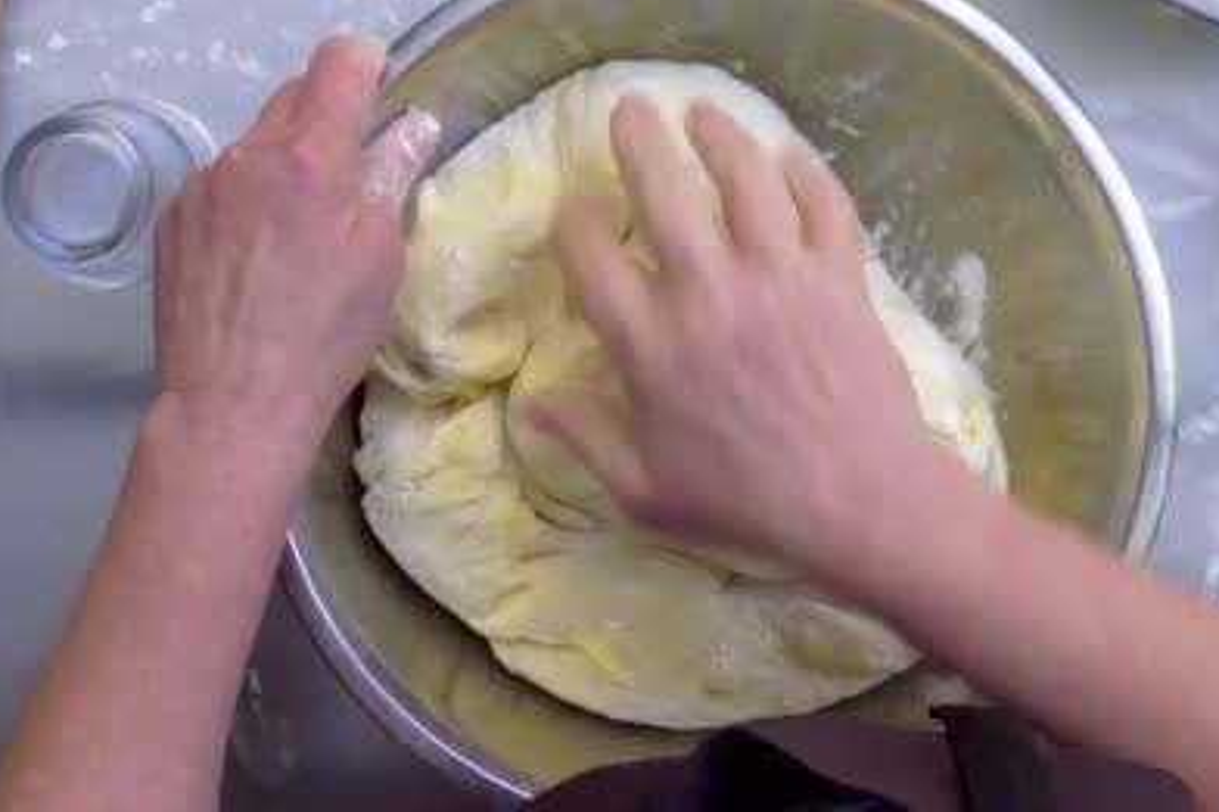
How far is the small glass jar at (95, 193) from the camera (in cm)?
70.9
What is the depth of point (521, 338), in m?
0.687
